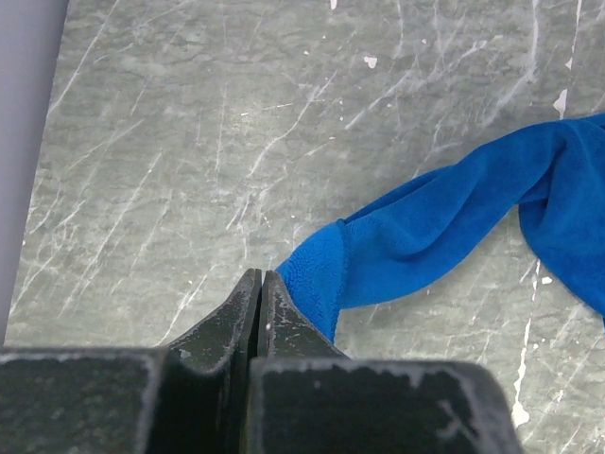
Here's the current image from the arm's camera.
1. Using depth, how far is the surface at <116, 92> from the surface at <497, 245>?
40.2 centimeters
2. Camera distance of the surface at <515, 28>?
39.0 centimeters
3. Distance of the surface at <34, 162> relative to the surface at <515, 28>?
49.8 centimeters
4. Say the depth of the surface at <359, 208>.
39.0 centimeters
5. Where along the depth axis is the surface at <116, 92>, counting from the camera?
40.9 centimeters
